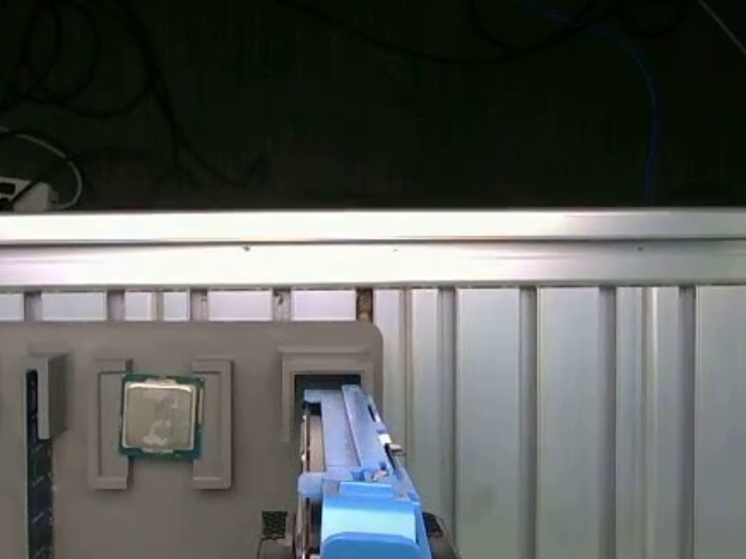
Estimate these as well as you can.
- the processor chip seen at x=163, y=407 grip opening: 36 millimeters
